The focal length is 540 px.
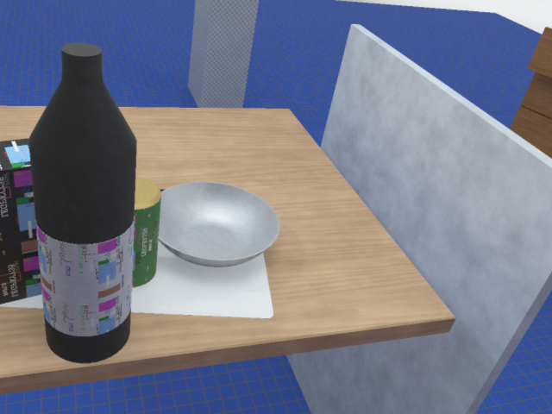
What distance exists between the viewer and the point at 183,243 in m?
0.722

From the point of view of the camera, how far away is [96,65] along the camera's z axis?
407mm

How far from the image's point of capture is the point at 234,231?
2.507 feet

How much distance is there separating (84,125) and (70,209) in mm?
72

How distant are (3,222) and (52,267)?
0.098 meters

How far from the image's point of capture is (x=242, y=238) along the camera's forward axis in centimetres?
75.4

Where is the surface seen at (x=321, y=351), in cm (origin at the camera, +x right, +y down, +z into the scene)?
(10.8, 34.9, 132.0)

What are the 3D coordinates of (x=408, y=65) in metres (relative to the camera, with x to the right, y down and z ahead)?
(0.226, -0.241, 0.947)

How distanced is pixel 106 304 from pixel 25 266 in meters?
0.131

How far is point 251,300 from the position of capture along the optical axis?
26.07 inches

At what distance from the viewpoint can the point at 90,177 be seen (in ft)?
1.389

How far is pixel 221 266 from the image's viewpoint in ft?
2.174

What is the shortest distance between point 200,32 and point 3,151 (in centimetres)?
230.4

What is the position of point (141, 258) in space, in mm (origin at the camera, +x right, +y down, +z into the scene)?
(-155, 59, 618)

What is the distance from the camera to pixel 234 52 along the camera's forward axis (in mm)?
2651

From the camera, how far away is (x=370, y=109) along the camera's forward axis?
3.494 feet

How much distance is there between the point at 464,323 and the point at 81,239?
0.616 m

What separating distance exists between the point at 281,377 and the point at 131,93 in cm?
187.0
